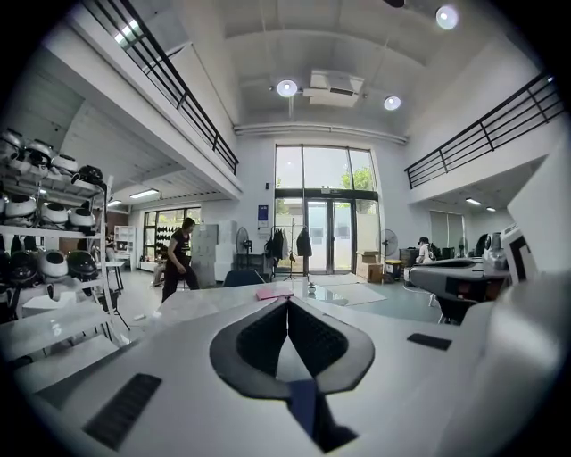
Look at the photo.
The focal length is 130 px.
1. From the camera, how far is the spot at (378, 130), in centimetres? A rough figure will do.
363
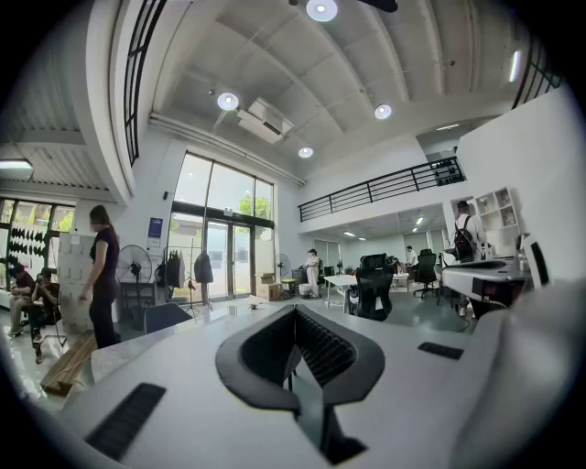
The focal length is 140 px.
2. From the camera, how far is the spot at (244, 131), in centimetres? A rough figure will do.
412
